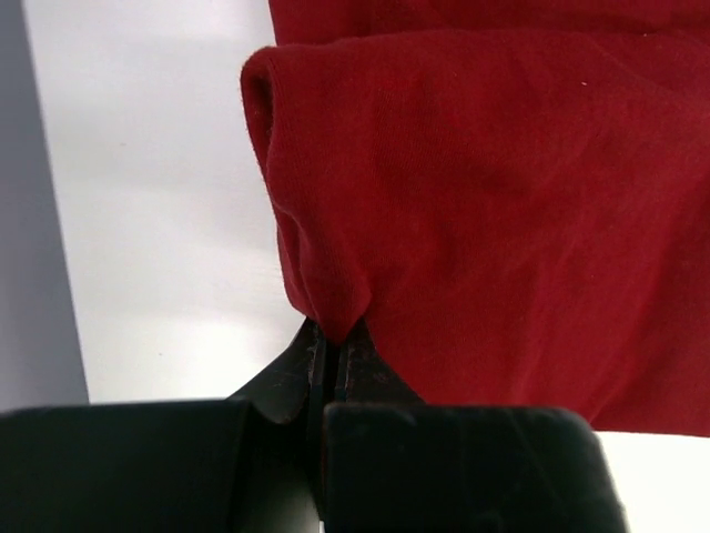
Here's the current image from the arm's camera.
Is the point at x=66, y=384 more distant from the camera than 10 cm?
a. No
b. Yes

b.

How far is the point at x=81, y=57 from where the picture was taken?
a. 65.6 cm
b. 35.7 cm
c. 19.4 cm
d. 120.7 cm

c.

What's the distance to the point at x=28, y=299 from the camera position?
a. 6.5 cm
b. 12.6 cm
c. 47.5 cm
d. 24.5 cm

d.

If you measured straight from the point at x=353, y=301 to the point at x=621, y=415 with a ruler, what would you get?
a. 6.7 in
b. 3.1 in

a.

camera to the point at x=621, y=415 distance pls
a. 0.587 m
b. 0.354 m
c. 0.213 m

c.

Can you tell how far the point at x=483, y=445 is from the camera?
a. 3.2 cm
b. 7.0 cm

a.

